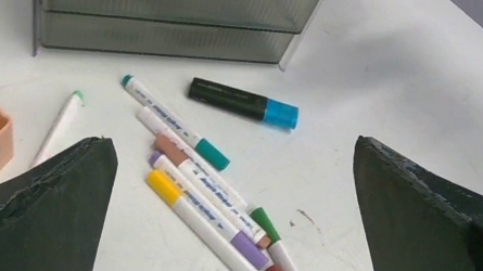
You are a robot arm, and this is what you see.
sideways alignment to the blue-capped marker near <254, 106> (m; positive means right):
0.017
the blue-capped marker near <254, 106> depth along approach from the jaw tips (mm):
190
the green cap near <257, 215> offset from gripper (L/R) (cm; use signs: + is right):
1.8
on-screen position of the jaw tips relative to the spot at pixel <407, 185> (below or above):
above
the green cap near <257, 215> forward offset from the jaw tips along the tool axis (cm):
8.3
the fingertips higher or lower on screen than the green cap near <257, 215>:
higher
